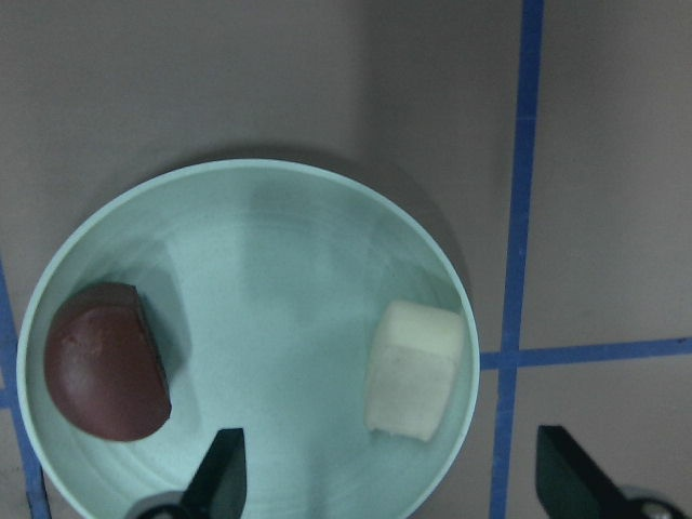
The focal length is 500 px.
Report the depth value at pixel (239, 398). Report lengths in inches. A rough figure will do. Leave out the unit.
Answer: 10
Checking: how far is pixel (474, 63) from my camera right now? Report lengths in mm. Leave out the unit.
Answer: 221
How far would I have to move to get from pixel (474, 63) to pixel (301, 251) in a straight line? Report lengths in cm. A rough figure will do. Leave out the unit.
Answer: 11
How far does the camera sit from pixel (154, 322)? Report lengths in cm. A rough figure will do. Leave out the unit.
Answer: 23
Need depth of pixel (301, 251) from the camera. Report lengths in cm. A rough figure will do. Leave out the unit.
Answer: 23
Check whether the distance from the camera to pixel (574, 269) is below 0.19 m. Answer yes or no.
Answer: No.
